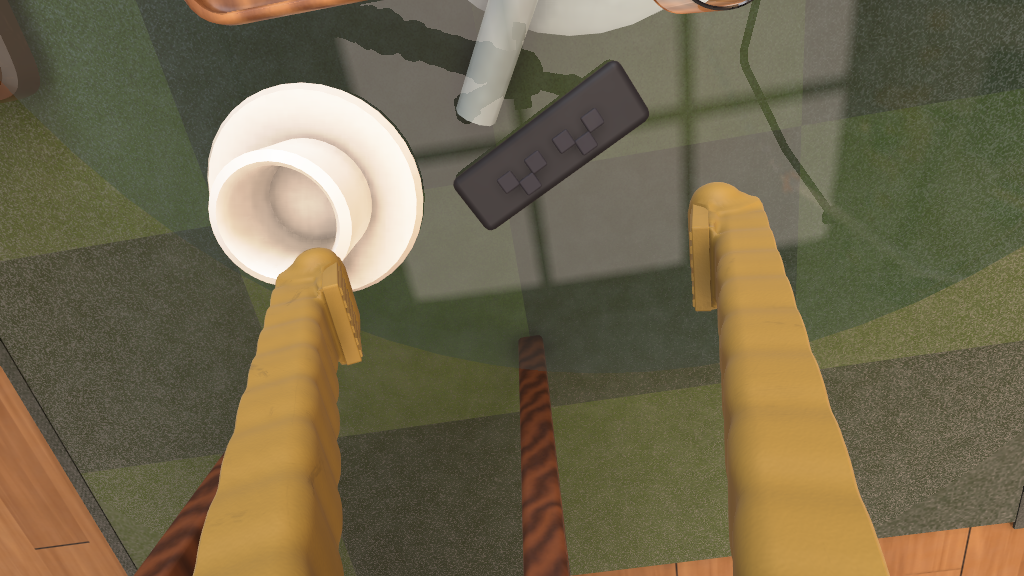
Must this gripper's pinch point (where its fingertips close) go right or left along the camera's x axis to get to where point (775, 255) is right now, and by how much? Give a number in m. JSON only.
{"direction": "right", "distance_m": 0.073}

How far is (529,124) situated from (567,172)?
54 millimetres

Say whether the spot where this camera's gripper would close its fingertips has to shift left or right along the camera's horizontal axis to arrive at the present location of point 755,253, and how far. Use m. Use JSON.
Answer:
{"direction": "right", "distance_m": 0.069}

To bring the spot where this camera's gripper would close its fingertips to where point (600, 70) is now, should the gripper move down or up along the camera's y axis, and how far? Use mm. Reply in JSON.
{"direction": "up", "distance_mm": 172}

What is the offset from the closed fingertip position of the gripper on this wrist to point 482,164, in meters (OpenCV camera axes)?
(-0.029, -0.098, 0.255)

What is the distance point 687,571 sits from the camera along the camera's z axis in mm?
1366

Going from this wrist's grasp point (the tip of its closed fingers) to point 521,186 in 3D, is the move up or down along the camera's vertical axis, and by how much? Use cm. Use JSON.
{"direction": "up", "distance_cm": 7.9}

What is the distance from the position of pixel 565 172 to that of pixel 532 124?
0.168ft

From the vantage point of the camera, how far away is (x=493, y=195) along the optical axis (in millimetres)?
498

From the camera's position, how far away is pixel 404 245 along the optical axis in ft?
1.716

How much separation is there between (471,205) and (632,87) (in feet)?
0.567

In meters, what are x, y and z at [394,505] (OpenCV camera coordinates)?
(-0.272, 0.504, 1.270)

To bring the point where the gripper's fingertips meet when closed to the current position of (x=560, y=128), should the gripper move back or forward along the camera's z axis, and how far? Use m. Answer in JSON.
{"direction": "forward", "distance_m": 0.242}

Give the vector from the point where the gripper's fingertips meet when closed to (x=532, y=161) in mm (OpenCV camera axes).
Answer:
(16, -100, 249)

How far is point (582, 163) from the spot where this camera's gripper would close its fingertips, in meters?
0.281

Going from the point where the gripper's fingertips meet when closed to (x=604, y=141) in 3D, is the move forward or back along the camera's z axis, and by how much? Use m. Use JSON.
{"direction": "forward", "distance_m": 0.247}

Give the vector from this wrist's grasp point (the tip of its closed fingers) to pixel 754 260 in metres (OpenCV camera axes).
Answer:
(0.067, 0.004, -0.077)

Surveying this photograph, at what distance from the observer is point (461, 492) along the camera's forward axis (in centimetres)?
125.5

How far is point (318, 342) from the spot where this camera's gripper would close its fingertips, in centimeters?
9.5

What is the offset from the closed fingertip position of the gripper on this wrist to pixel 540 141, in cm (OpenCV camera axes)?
(2.3, -11.7, 24.7)
